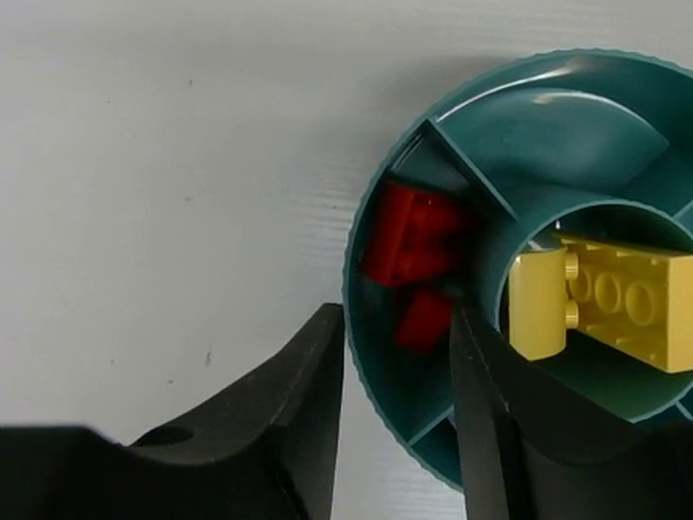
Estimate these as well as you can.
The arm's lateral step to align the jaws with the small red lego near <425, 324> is 0.4 inches to the right.
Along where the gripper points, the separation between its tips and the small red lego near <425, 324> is 1.6 inches.
